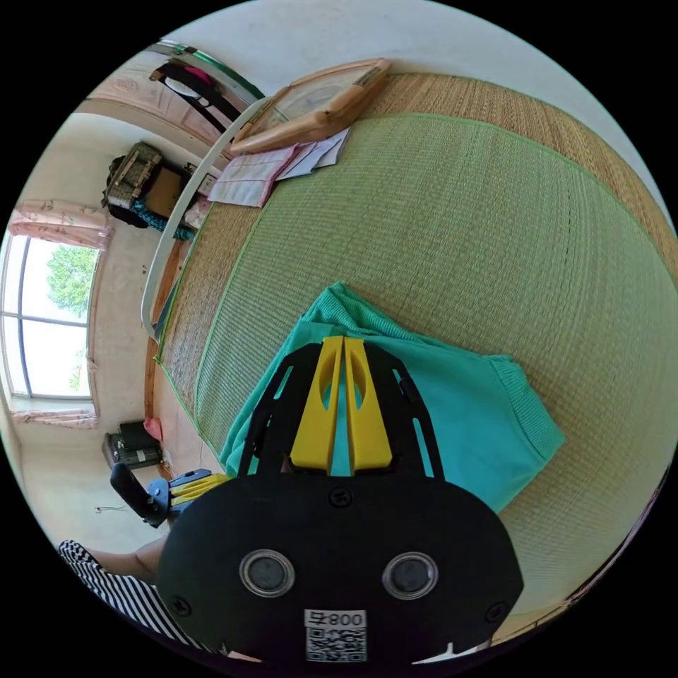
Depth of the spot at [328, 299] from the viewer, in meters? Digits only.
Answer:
0.237
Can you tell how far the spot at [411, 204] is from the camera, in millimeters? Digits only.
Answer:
233
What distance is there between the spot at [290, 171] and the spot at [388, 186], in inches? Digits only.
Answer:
9.3
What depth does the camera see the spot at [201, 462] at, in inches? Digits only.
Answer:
65.5
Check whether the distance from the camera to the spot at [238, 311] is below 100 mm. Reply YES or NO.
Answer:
NO
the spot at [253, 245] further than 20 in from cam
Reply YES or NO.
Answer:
NO
